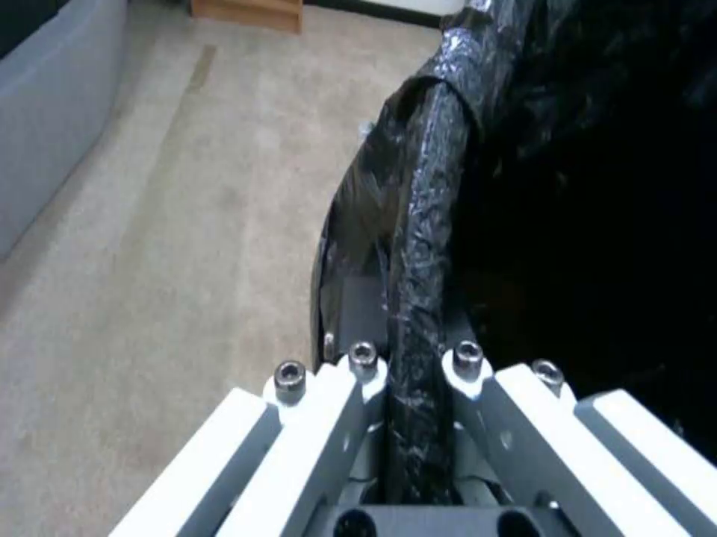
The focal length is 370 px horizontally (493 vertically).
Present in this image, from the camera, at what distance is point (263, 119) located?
965mm

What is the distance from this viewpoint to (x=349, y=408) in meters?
0.080

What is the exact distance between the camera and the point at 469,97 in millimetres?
106

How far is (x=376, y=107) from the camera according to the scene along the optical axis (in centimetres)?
113.3

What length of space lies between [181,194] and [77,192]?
184 mm

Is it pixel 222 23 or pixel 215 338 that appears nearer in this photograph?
pixel 215 338

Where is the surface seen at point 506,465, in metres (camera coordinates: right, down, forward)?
(0.031, 0.031, 0.076)

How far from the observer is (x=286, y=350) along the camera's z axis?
1.852 ft

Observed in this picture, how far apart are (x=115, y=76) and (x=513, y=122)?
102.7 cm

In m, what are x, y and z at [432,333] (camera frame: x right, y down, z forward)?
(0.019, 0.012, 0.091)

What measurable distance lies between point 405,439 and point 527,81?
0.127 metres

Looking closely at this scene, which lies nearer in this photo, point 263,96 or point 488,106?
point 488,106

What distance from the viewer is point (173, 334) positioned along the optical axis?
0.550 metres

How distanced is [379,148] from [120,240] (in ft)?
2.181

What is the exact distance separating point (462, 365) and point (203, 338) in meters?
0.539

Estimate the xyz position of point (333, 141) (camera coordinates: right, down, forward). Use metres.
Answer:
(-0.066, -0.250, 0.965)

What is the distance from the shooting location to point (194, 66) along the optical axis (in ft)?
3.547

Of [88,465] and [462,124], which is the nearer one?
[462,124]

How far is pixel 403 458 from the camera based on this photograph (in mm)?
87

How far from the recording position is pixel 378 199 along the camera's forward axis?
0.406ft

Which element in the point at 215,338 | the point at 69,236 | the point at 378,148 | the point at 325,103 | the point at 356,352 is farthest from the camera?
the point at 325,103

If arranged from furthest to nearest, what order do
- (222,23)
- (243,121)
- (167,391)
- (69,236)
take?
(222,23), (243,121), (69,236), (167,391)

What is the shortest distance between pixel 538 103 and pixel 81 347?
23.78 inches
